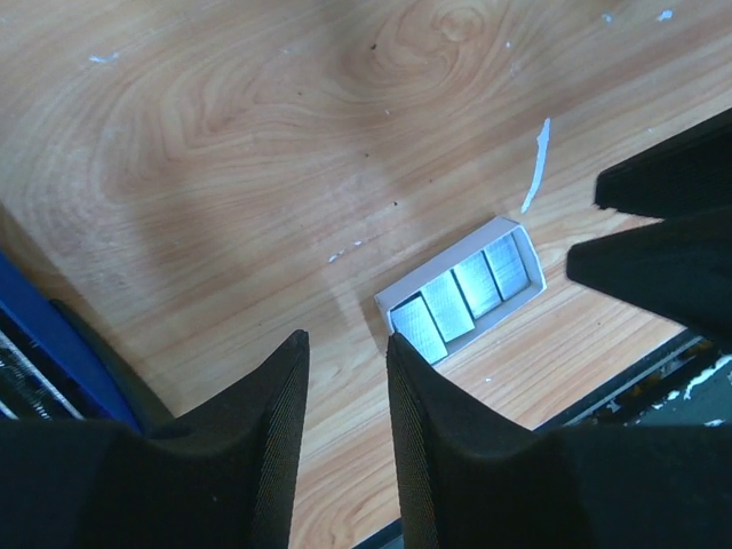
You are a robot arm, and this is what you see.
What's the lateral misalignment of the small white printed cardboard box located at [459, 294] relative to the jaws (cm)?
Answer: Right 3.9cm.
Is the small white printed cardboard box located at [459, 294] beyond where the jaws end up after a 1cm advance along their pointing direction?
Answer: Yes.
